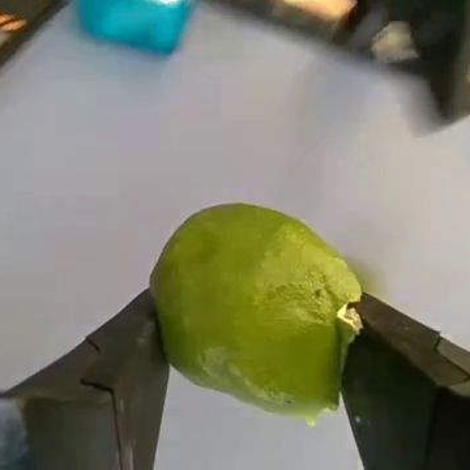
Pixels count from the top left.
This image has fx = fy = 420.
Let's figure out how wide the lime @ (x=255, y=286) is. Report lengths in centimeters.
4.4 centimeters
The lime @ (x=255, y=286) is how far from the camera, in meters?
0.082 meters
